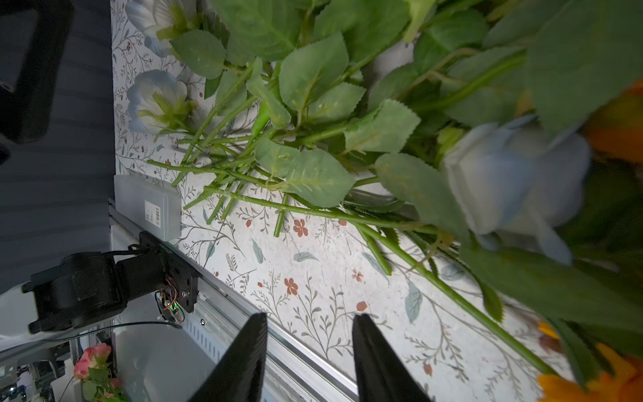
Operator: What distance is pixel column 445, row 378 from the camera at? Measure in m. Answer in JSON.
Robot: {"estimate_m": 0.167}
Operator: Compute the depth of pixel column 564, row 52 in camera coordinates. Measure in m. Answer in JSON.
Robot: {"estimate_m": 0.083}
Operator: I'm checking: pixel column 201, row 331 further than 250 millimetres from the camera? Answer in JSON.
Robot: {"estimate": true}
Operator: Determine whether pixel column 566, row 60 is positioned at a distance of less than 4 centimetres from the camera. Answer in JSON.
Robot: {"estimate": false}
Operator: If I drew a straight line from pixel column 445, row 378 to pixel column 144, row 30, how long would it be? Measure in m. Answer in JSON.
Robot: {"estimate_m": 0.435}
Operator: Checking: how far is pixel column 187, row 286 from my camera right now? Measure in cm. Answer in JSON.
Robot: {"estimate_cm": 35.4}
